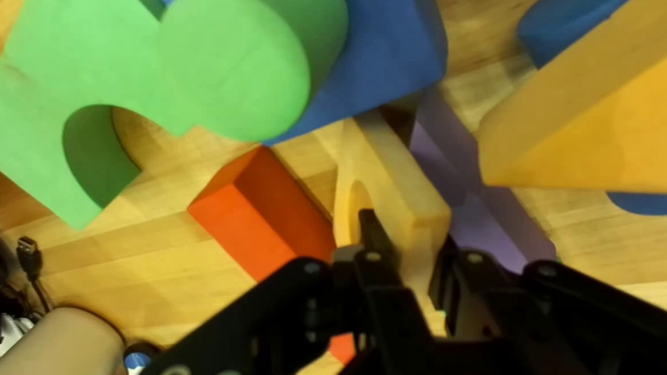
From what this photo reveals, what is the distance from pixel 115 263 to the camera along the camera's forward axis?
32.3 centimetres

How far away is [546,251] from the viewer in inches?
7.39

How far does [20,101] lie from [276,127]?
15.8 centimetres

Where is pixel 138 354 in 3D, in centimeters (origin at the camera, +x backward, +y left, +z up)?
(-37.5, 17.7, -15.2)

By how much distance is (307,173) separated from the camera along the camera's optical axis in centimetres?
22.1

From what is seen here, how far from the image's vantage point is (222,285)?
0.302 metres

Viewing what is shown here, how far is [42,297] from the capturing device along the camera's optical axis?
38.5 cm

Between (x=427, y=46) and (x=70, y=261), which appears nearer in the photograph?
(x=427, y=46)

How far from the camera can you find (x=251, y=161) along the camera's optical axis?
204mm

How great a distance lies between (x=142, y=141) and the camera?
23.8cm

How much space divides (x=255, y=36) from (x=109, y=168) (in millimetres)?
180

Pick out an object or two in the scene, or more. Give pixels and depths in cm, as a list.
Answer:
- blue block (388, 51): 13.0 cm
- purple block (485, 227): 16.3 cm
- red block (279, 216): 20.5 cm
- green cylinder (233, 63): 9.6 cm

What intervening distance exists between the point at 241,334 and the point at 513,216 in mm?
132

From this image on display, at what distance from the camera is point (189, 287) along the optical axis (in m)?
0.316

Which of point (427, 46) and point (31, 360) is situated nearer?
point (427, 46)

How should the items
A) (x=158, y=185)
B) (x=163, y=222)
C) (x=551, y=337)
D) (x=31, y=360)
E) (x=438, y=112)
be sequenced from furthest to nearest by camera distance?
(x=31, y=360)
(x=163, y=222)
(x=158, y=185)
(x=438, y=112)
(x=551, y=337)

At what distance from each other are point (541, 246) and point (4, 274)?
0.415 meters

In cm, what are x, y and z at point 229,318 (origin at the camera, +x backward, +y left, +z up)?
(-9.6, 2.4, -3.0)
